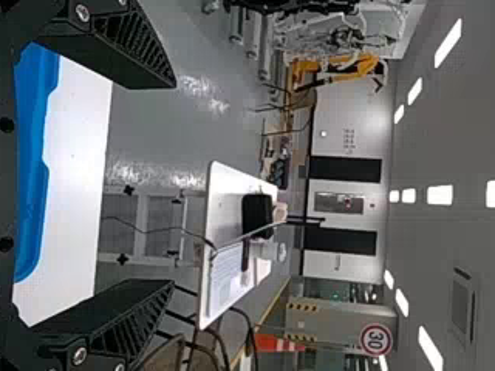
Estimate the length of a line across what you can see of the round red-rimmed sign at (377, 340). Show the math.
True span ≈ 43.0 cm
Opposite edges: (361, 340), (392, 340)
Span in the image = 392 − 361 = 31 px
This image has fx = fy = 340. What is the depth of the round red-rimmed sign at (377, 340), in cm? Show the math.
Distance from the camera = focal length × true span / span in the image = 340 × 43.0 / 31 = 471.6 cm
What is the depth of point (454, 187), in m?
4.643
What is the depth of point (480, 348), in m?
3.414
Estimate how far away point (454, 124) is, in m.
4.854
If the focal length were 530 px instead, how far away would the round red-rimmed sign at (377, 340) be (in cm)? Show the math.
Distance from the camera = focal length × true span / span in the image = 530 × 43.0 / 31 = 735.2 cm
